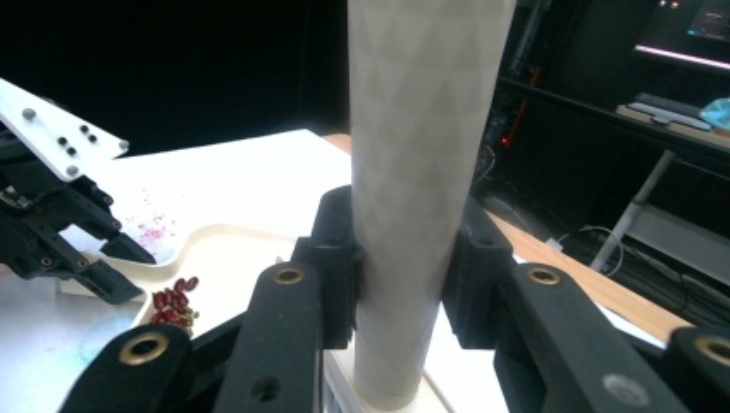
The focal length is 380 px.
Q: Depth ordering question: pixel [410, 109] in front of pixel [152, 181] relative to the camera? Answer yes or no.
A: yes
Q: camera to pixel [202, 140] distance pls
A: 119.9 centimetres
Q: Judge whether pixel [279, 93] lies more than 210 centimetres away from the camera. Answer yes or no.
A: no
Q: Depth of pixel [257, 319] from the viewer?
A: 6.0 centimetres
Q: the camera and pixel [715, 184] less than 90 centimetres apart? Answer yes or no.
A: no
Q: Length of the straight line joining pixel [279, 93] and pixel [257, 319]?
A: 138.5 centimetres
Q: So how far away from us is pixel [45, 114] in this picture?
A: 21.8 centimetres
